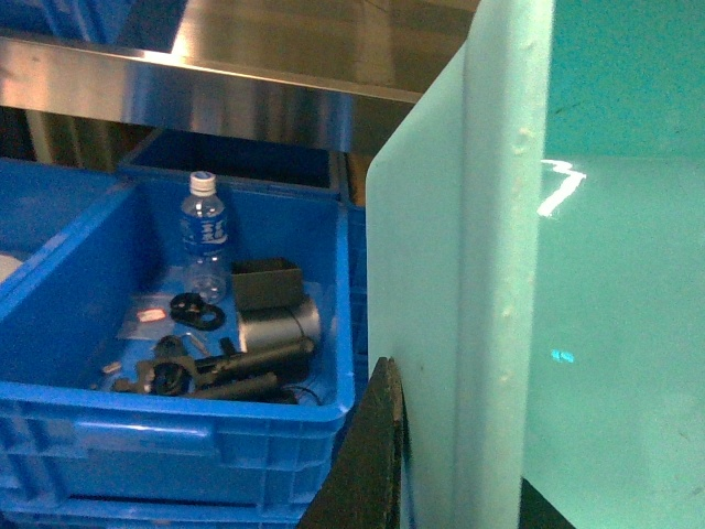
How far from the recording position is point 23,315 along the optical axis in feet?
1.36

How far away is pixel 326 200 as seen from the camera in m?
0.67

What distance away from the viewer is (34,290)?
425 mm

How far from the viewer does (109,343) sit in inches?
23.26

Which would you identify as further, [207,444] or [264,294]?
[264,294]

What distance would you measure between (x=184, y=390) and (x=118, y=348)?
4.47 inches

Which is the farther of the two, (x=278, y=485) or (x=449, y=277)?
(x=278, y=485)

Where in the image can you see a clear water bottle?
(204, 236)

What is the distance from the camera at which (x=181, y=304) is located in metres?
0.68

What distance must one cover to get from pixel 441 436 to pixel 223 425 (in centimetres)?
31.4

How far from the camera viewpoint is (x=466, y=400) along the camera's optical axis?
0.211 feet

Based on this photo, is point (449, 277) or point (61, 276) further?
point (61, 276)

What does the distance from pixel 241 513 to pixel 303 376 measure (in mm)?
202

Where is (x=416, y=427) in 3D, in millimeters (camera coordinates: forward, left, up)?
(84, -10, -28)

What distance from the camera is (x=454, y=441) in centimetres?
6.9

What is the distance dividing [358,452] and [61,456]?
0.40 m

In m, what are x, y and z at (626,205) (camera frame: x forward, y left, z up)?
(0.165, -0.098, 0.027)

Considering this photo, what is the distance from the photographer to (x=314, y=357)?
1.983 ft
